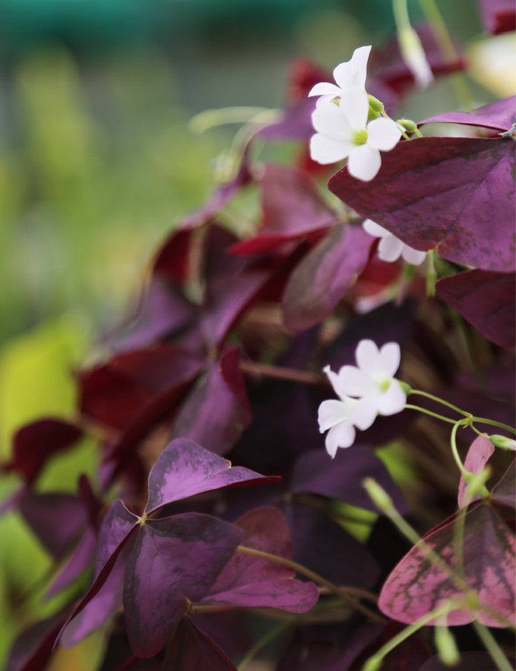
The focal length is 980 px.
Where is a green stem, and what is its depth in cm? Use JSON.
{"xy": [429, 413], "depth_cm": 26.0}
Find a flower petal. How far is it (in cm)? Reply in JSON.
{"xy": [353, 70], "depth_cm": 25.1}
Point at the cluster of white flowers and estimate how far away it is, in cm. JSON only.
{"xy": [349, 121], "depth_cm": 24.9}
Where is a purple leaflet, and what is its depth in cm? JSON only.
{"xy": [171, 574], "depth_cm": 25.9}
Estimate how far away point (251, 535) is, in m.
0.284
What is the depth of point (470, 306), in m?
0.268
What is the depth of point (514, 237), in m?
0.250
